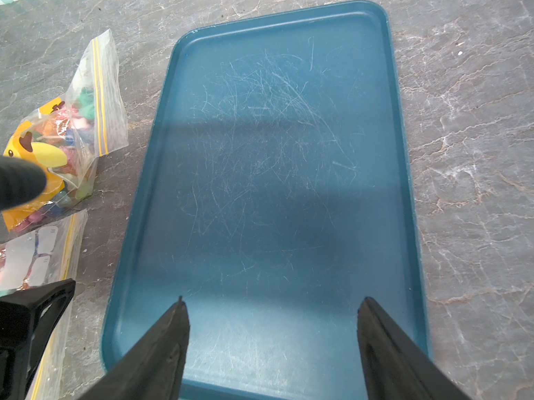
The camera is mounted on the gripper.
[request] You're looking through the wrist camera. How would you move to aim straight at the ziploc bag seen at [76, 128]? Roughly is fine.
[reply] 8 inches to the left / 1 inch up
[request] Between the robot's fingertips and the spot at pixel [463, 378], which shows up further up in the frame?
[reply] the robot's fingertips
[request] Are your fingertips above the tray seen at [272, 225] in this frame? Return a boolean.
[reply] false
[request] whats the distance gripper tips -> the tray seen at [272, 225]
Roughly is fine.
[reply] ~5 inches
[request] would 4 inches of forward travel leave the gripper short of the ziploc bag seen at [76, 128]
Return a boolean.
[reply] true
